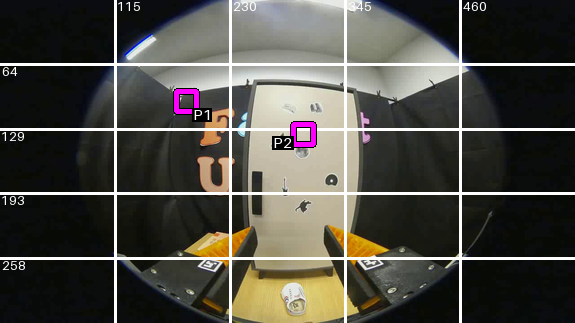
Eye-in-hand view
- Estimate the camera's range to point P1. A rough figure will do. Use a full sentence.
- Point P1 sits 94 centimetres from the camera.
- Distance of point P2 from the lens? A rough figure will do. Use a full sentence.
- The z-distance from the camera to point P2 is 43 centimetres.
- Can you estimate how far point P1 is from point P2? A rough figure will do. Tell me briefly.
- Straight-line distance, point P2 to point P1: 123 centimetres.
